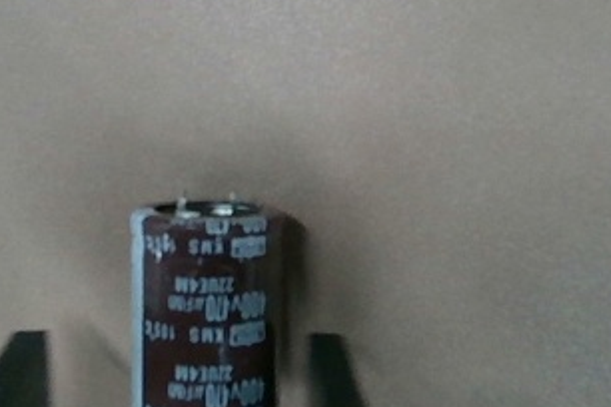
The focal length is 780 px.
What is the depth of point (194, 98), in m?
0.17
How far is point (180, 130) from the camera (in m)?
0.17
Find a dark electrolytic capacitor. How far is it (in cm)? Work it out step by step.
Position in the image: (206, 256)
Opposite edges: (136, 333), (278, 333)
Size in the image = 278 - 136 = 142 px
Actual size ≈ 2.7 cm
Depth = focal length * actual size / size in the image = 780 * 2.7 / 142 = 14.8 cm
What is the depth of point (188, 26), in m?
0.17
